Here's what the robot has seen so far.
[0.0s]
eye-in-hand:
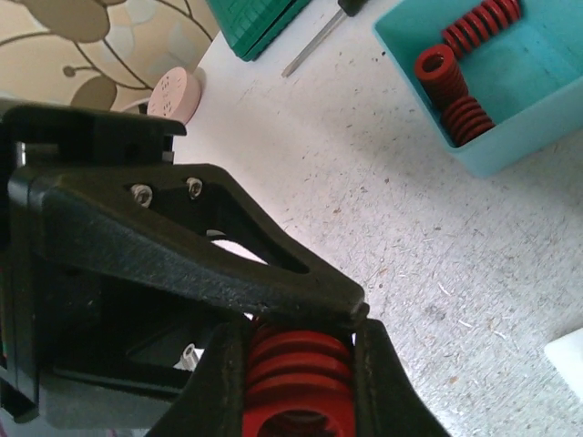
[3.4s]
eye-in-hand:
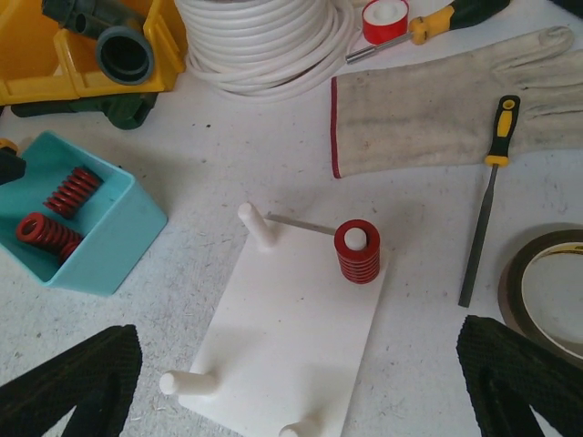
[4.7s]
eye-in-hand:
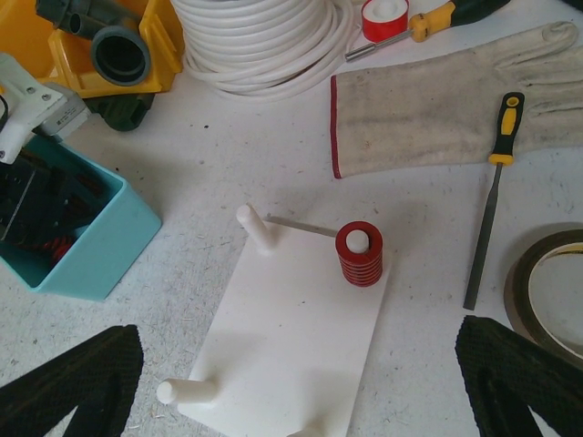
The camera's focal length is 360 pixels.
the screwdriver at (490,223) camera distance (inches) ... 10.4
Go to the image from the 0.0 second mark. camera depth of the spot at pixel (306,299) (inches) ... 3.2
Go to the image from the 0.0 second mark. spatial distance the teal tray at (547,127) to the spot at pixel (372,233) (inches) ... 5.8
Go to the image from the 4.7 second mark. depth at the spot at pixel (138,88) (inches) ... 16.0
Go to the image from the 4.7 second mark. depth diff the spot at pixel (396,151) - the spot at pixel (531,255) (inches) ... 2.6
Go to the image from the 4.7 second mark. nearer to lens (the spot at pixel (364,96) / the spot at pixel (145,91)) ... spot at pixel (364,96)
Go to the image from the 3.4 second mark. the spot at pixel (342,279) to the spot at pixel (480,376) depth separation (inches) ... 7.5
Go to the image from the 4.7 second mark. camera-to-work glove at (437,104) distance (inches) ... 12.4
